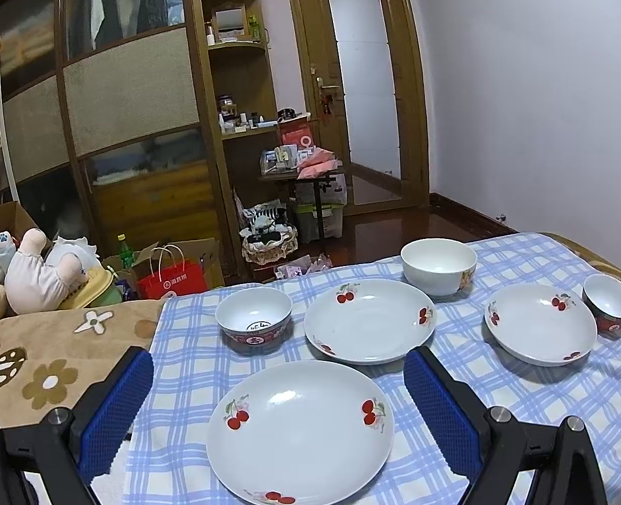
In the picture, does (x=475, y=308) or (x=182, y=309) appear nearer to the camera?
(x=475, y=308)

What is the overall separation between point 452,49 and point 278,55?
3.837 feet

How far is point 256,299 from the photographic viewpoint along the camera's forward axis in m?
0.488

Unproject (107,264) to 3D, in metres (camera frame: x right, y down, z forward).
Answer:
(-0.830, 0.044, 1.075)

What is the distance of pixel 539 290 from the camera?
39.9 cm

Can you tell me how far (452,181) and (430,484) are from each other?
220.5cm

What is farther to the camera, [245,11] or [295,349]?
[245,11]

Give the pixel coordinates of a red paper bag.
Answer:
(170,280)

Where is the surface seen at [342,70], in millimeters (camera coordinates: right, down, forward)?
(251, -1261, 1875)

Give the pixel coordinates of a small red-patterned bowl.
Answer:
[608, 301]

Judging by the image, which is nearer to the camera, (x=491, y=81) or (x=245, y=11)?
(x=245, y=11)

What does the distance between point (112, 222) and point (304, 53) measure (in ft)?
5.103

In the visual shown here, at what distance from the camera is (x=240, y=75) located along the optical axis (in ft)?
4.543

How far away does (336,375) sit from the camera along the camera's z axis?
0.338 meters

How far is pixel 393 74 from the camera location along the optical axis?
192.8cm

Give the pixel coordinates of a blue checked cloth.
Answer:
[532,398]

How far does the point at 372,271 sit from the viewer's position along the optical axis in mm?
570

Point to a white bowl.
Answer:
(438, 265)

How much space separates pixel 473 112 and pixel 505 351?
1.827m

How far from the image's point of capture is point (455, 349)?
36.3 cm

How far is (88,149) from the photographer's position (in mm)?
1121
